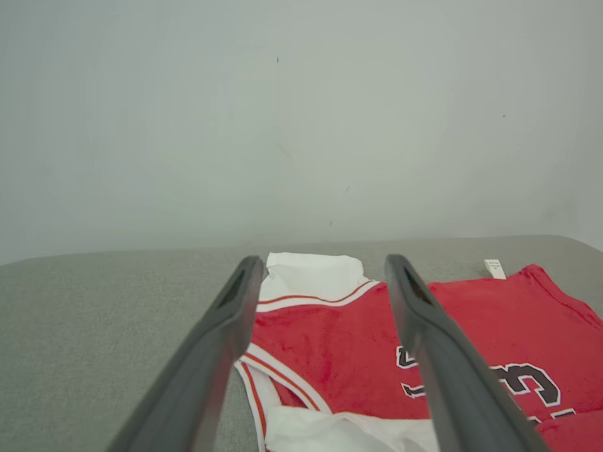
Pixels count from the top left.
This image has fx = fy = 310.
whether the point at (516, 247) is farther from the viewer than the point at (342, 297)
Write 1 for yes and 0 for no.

1

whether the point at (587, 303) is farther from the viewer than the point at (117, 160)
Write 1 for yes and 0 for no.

0

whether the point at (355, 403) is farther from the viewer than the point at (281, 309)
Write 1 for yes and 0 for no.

0

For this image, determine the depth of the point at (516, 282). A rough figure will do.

roughly 387 mm

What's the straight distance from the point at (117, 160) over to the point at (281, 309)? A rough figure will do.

roughly 425 mm

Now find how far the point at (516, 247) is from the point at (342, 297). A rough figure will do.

roughly 354 mm

